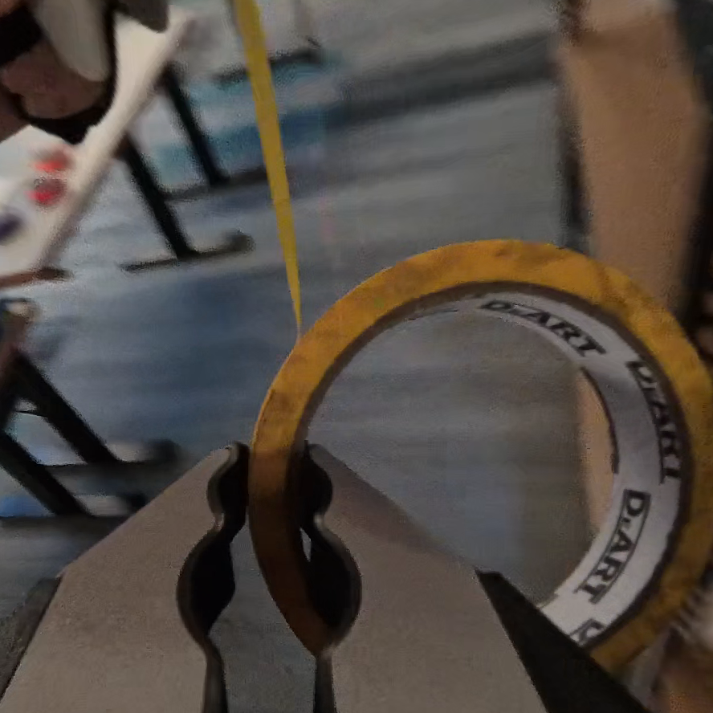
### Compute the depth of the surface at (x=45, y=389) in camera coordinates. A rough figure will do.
70 inches from the camera.

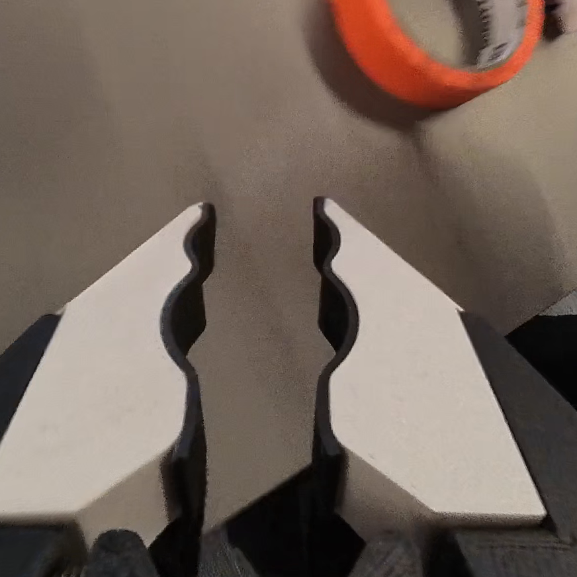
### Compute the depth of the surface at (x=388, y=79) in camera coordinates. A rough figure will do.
9 inches from the camera.

